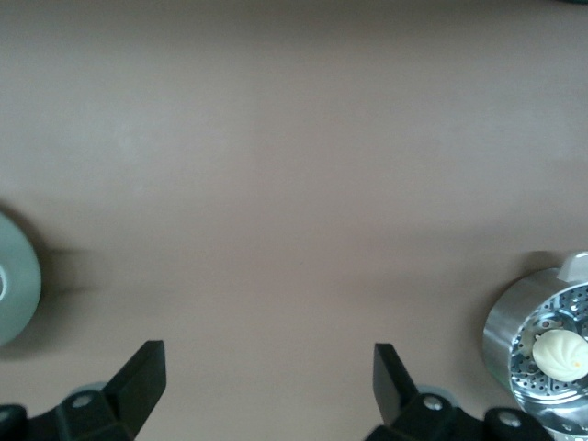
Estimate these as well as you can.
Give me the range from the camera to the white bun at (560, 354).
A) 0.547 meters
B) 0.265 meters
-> A
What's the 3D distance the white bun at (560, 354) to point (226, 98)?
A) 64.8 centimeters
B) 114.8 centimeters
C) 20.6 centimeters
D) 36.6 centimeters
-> A
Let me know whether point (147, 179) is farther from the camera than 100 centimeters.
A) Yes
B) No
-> B
